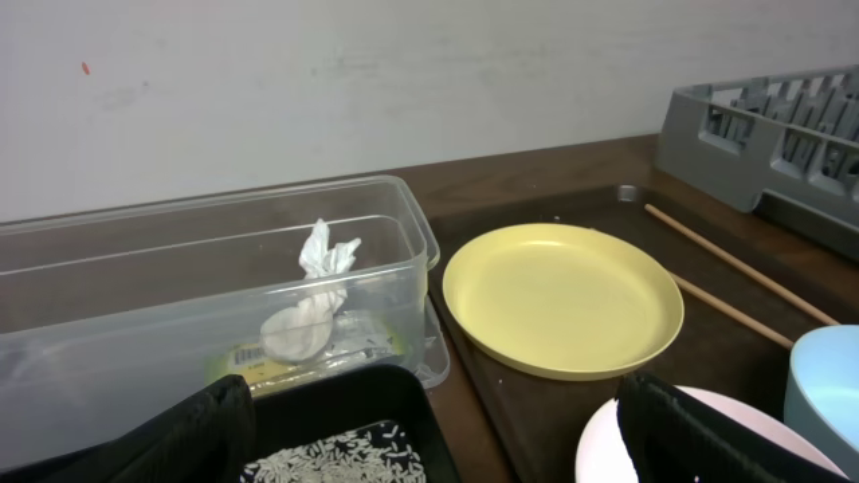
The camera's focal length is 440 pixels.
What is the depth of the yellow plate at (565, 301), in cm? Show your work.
Physical size ≈ 17.9 cm
Opposite edges: (443, 282), (681, 322)
Size in pixels = √((681 − 443)² + (322 − 282)²) = 241 px
Depth = focal length × physical size / size in pixels = 440 × 17.9 / 241 = 32.7 cm
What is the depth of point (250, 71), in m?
0.51
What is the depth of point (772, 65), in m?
0.69
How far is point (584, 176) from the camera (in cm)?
57.0
